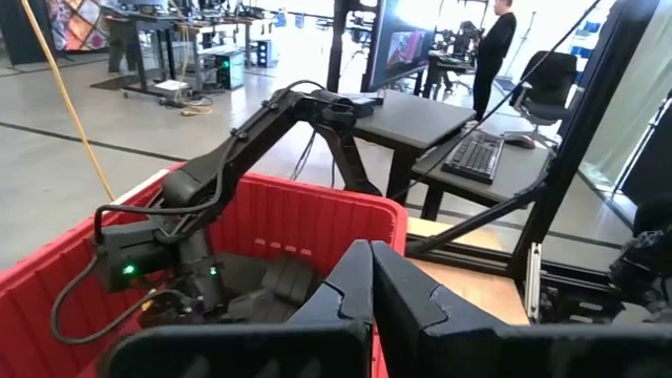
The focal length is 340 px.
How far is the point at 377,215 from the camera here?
60.2cm

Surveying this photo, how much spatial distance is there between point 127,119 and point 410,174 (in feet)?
12.620

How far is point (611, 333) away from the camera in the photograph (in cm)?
3.5

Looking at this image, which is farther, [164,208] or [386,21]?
[386,21]

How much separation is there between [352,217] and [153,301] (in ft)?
1.098

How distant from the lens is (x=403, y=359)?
0.073 metres

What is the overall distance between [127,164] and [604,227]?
4.192 metres

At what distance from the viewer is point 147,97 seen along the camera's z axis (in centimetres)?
455.5

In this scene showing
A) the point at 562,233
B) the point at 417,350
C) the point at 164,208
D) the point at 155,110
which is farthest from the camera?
the point at 155,110

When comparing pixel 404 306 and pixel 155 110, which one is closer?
pixel 404 306

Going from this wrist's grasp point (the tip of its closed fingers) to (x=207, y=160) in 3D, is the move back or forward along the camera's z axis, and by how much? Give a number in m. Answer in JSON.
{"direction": "forward", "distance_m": 0.349}

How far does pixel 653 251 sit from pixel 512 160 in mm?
594

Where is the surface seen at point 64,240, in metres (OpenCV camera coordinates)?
(-0.343, 0.061, 0.421)

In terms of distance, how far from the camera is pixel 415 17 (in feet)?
4.095

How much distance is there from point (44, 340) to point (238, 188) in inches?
13.48

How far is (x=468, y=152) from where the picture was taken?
1192 mm

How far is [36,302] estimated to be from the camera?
38.7 centimetres

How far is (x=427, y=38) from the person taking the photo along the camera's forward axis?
148.2 centimetres

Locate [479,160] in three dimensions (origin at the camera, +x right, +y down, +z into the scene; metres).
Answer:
(0.474, -0.109, 1.142)

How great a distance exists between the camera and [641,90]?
128.44 inches

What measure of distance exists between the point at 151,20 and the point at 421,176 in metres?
4.505

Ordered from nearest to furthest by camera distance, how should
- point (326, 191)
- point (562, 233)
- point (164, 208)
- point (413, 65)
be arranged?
point (164, 208), point (326, 191), point (413, 65), point (562, 233)

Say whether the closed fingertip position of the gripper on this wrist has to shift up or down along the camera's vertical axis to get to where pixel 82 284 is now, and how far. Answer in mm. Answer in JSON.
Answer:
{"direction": "down", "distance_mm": 102}

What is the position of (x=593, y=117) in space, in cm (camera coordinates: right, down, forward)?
(43.4, -12.8, 57.2)

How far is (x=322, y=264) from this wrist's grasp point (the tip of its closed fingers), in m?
0.578

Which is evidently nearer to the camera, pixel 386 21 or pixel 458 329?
pixel 458 329

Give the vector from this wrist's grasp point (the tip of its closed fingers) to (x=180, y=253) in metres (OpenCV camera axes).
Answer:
(-0.210, 0.058, 0.318)
